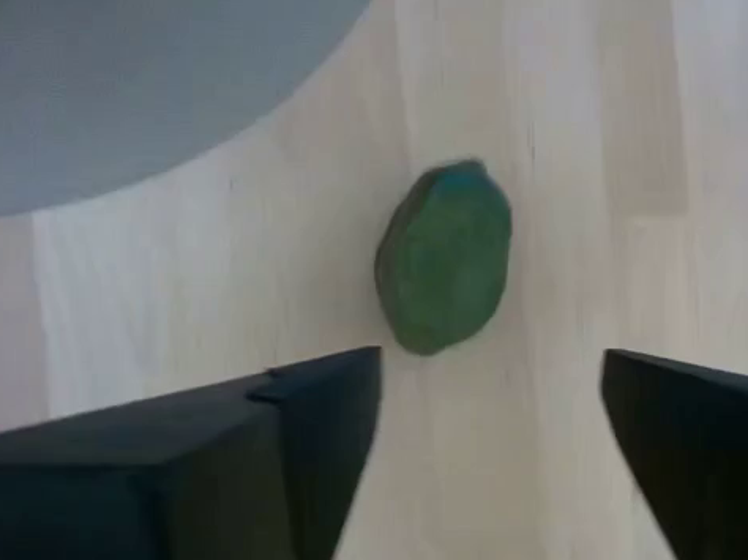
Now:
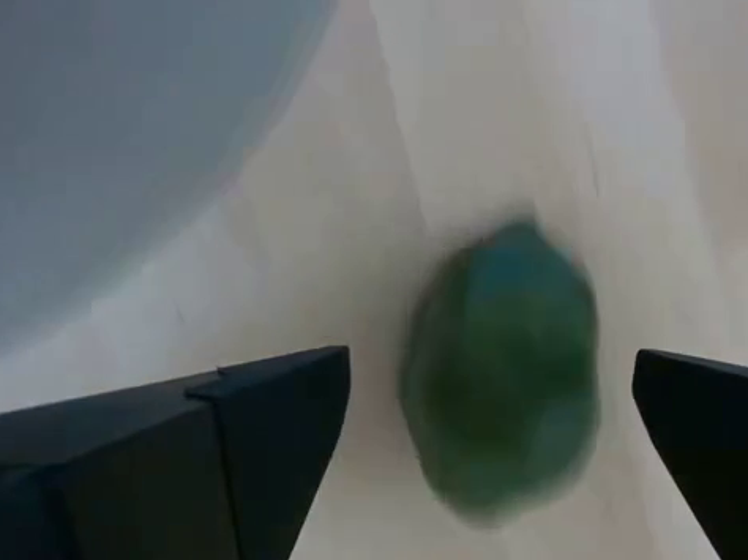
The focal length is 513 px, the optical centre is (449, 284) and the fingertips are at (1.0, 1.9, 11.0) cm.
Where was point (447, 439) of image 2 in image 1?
[403, 290]
